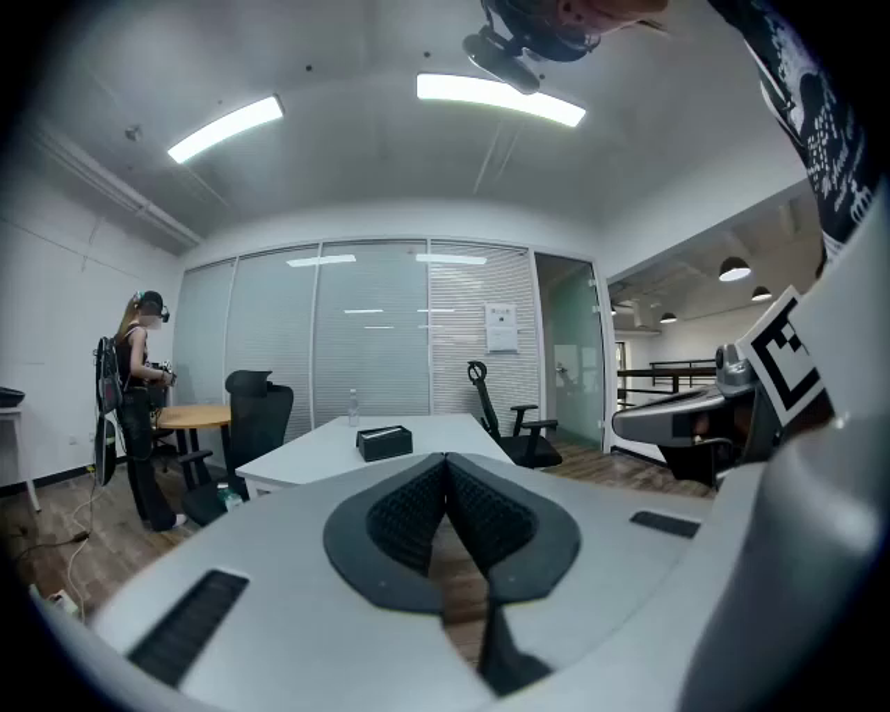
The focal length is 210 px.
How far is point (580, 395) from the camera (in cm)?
231.0
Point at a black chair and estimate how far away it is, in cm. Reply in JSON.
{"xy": [527, 448], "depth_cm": 126.5}
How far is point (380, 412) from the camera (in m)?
1.78
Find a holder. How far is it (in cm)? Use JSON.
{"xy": [384, 442], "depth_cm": 76.6}
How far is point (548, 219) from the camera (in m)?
2.13
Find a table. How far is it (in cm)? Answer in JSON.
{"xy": [321, 452], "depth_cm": 77.5}
